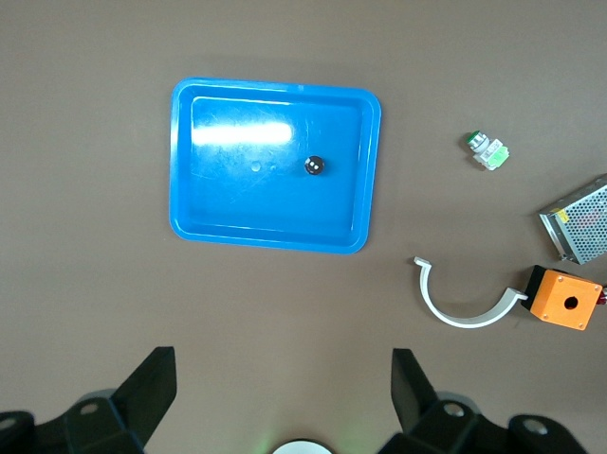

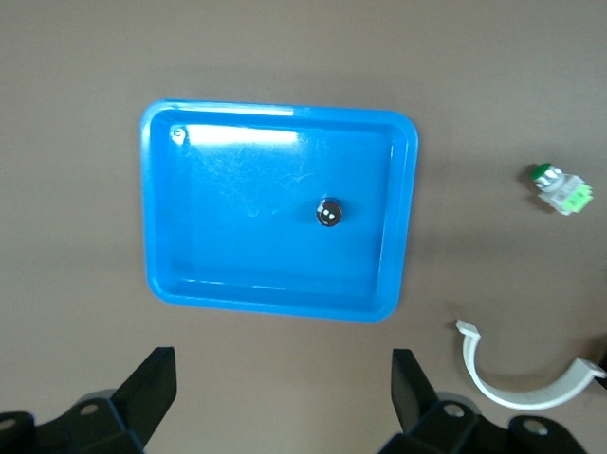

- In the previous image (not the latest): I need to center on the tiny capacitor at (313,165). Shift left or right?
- right
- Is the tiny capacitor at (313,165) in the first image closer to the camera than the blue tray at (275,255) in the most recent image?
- no
